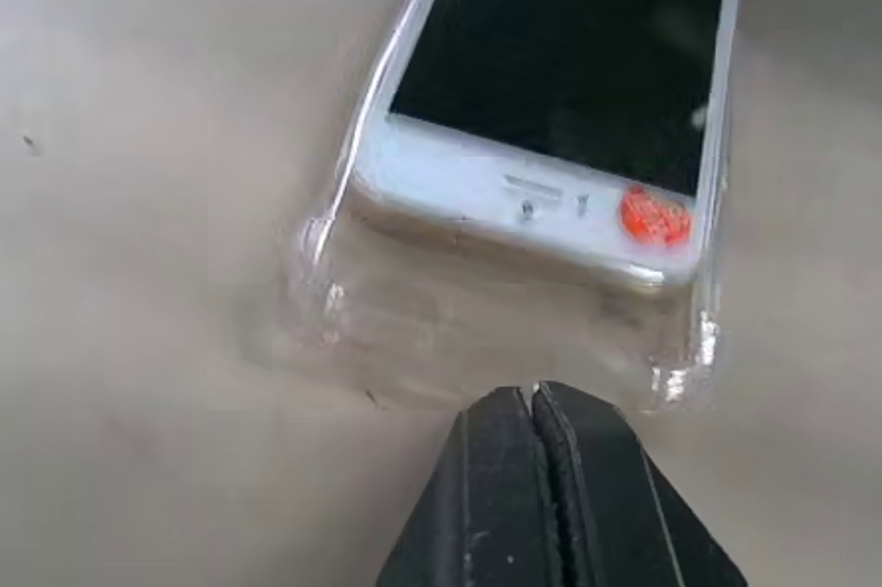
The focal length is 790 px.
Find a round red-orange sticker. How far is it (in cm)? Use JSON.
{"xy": [653, 221], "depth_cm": 11.0}
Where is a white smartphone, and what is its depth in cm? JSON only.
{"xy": [544, 112], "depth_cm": 11.6}
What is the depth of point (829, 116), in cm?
13.4
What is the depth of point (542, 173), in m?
0.111
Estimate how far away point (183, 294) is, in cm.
10.6
